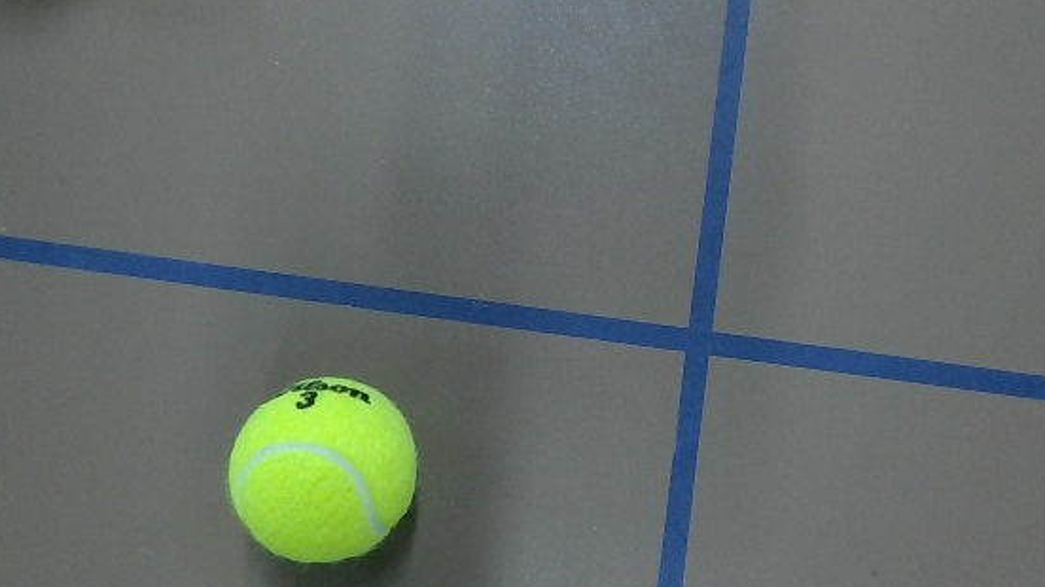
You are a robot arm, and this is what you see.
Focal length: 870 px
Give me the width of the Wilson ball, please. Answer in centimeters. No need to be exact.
7 centimeters
